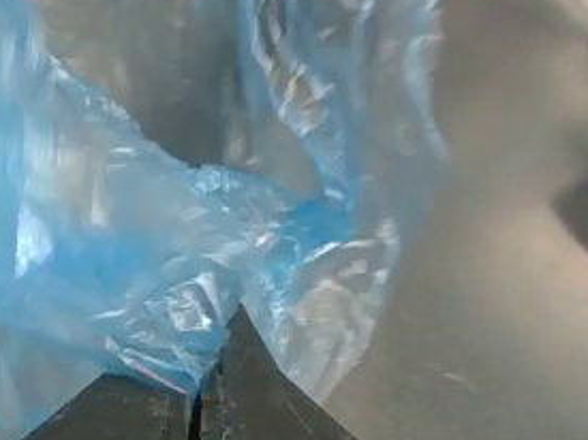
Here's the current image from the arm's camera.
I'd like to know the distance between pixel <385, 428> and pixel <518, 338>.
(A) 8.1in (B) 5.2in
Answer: B
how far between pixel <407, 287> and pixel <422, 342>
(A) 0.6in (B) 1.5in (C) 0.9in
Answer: B
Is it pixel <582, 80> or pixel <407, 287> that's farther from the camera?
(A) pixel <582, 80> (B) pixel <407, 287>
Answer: A
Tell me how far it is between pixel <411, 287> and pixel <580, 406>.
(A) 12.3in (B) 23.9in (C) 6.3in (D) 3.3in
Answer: C
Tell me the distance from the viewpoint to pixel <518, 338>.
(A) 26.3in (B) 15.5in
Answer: A
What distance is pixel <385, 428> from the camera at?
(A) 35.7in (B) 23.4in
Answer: B
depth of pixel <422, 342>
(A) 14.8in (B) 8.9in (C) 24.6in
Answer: C
